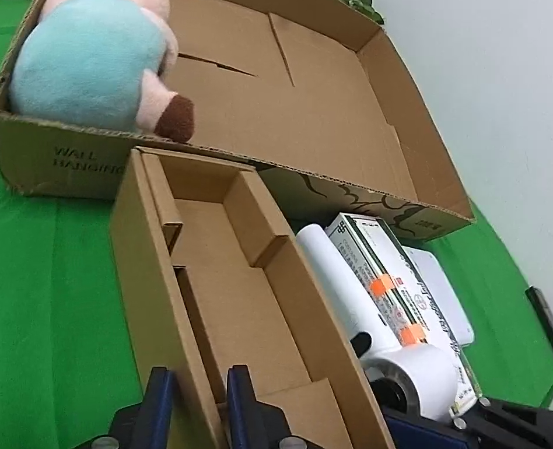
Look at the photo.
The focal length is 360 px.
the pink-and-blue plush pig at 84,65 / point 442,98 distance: 93.0 centimetres
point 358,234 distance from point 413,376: 13.6 centimetres
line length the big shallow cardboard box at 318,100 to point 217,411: 38.4 centimetres
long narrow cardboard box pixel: 242,299
